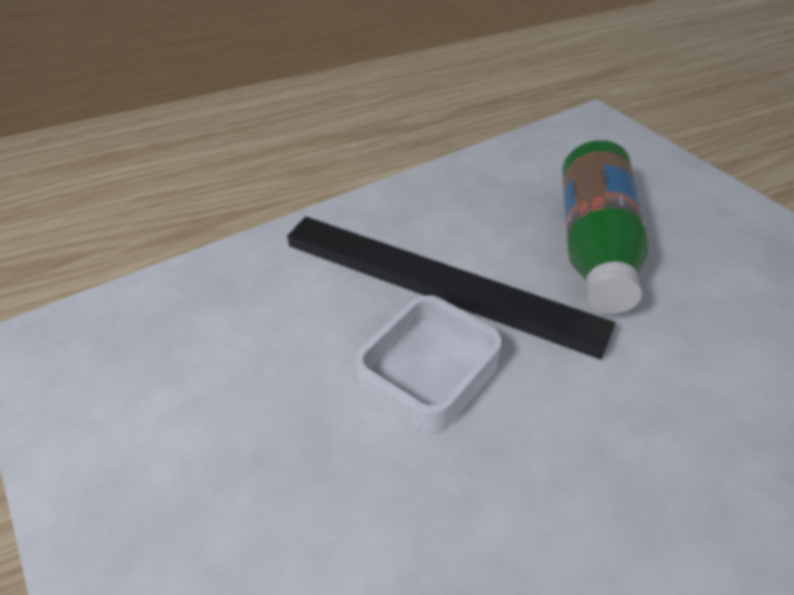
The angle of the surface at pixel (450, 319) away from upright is 2 deg.
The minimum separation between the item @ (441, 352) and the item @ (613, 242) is 2.4 inches.
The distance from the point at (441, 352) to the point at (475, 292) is 1.9 inches.
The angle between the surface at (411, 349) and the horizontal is 0 deg.
